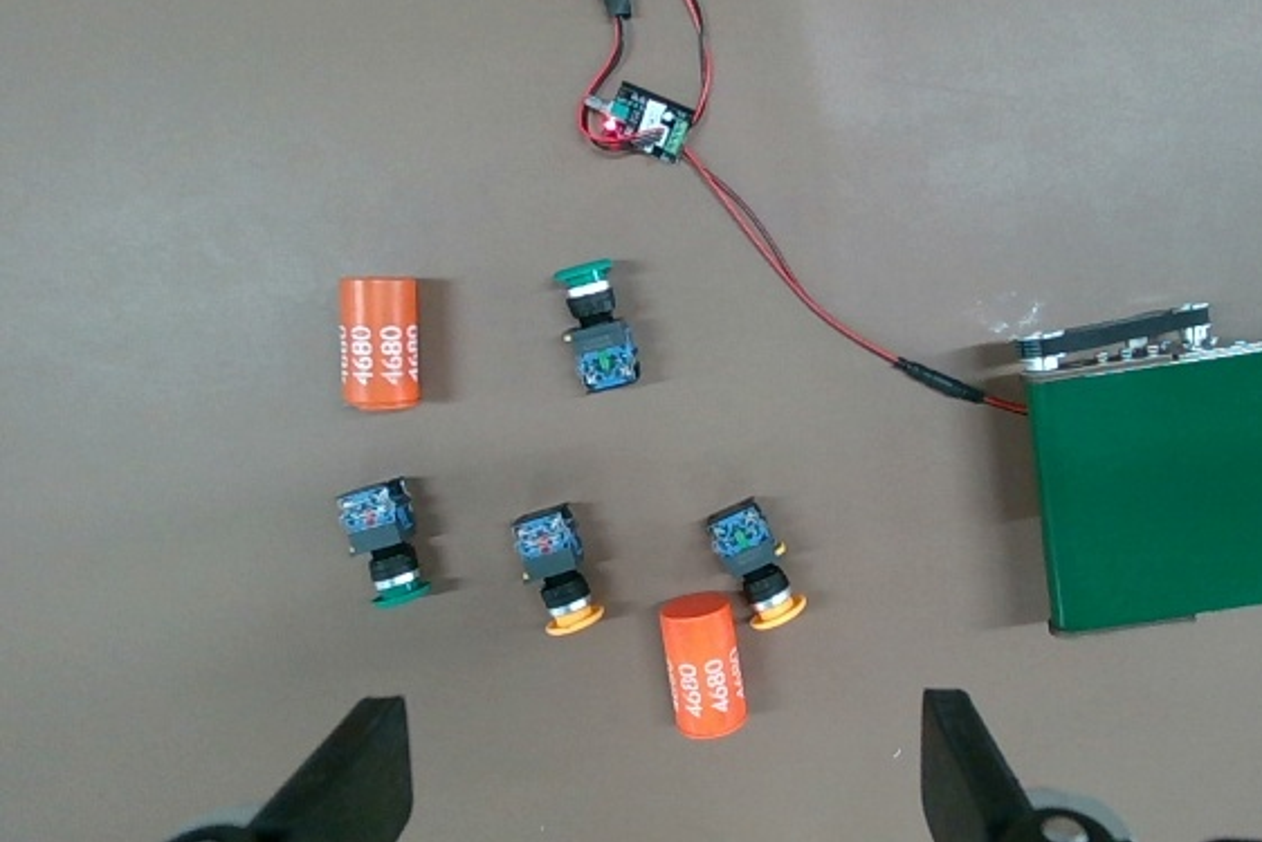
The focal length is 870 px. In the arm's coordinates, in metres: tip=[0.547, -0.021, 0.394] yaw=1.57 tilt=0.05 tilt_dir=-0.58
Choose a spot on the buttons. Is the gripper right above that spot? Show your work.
Buttons: pixel (589, 326)
Going straight down, the gripper lands at: (728, 397)
Offset right in the image ≈ -0.085 m
Offset up in the image ≈ 0.048 m
Image right, in the arm's axes = (cos(yaw), sin(yaw)) = (cos(1.57), sin(1.57)) = (0.001, 1.000)
Image up, in the arm's axes = (-sin(yaw), cos(yaw)) = (-1.000, 0.001)
Move = offset right × image right + offset up × image up = -0.085 × (0.001, 1.000) + 0.048 × (-1.000, 0.001) = (-0.048, -0.085) m
Target = tip + move = (0.547, -0.021) + (-0.048, -0.085) = (0.499, -0.106) m
Length of the move = √((-0.048)² + (-0.085)²) = 0.098 m
Lined up (within 0.02 m)? 0.098 ≥ 0.02, so no
